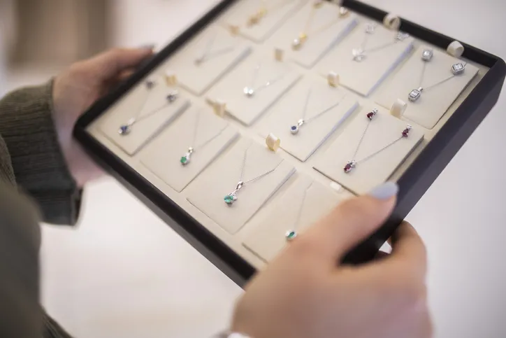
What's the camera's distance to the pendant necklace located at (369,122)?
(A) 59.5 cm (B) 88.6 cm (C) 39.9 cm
C

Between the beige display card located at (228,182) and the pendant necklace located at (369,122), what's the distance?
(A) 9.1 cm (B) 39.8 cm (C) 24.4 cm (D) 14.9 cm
A

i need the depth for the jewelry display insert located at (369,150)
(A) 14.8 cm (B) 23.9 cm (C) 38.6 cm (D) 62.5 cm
C

